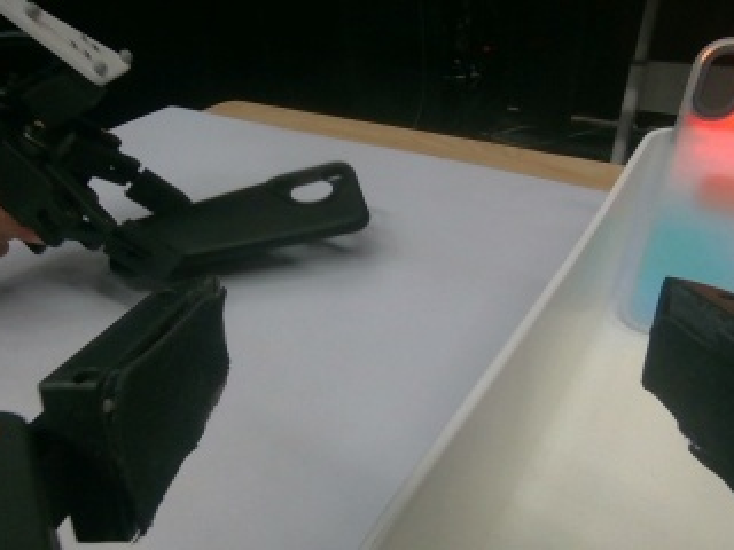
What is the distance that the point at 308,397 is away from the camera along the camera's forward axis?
253 millimetres

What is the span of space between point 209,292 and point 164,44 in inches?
58.23

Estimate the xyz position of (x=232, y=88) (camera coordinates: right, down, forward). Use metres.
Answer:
(-0.418, -0.585, 1.569)

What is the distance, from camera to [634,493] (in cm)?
19.8

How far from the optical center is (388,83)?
1585 millimetres

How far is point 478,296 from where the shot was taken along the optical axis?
304 millimetres

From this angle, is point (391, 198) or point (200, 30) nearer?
point (391, 198)

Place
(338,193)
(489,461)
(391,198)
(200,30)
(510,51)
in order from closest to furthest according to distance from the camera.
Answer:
(489,461) < (338,193) < (391,198) < (200,30) < (510,51)

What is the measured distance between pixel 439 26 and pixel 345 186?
4.428 ft

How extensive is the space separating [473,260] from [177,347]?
278 millimetres

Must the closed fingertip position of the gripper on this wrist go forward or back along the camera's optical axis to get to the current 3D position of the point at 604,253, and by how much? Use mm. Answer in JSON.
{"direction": "forward", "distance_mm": 102}

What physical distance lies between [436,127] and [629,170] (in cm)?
157.4

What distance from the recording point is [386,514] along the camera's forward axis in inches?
4.10

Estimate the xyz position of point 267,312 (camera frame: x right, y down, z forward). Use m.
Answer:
(-0.061, 0.023, 0.309)

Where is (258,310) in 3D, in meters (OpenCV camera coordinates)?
(-0.067, 0.022, 0.312)

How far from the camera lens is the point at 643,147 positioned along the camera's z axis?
0.235 metres

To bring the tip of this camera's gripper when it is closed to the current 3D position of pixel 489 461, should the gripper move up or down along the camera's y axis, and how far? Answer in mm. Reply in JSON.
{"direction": "down", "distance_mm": 52}

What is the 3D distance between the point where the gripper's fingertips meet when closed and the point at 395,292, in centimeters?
20.3

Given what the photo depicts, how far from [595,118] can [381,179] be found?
1.870 m

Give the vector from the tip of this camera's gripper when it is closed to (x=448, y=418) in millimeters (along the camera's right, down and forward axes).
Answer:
(26, 62, 124)

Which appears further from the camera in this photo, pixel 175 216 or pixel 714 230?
pixel 175 216

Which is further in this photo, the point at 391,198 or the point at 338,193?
the point at 391,198

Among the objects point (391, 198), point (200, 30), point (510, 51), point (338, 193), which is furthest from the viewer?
point (510, 51)

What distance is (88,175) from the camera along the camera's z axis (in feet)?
1.080

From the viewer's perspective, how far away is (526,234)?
0.354 metres

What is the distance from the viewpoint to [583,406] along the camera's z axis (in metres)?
0.232

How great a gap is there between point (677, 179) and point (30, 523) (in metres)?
0.281
